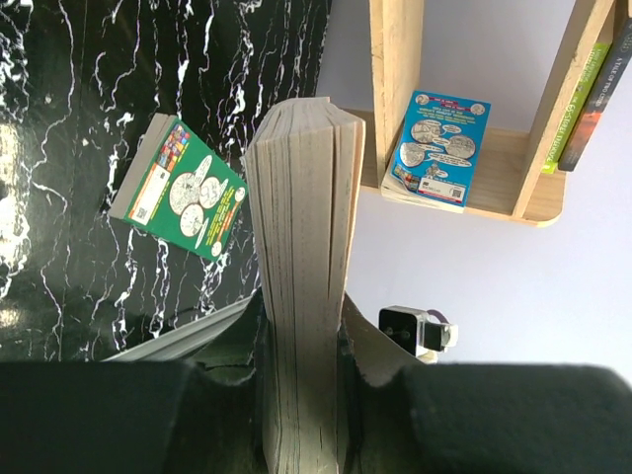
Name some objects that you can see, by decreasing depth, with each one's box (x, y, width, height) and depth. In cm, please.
wooden shelf: [350, 0, 265, 227], 60.7 cm
blue book: [382, 91, 109, 120], 60.7 cm
green book: [109, 114, 138, 147], 46.8 cm
green book: [542, 42, 69, 132], 42.1 cm
black book: [558, 0, 74, 172], 41.2 cm

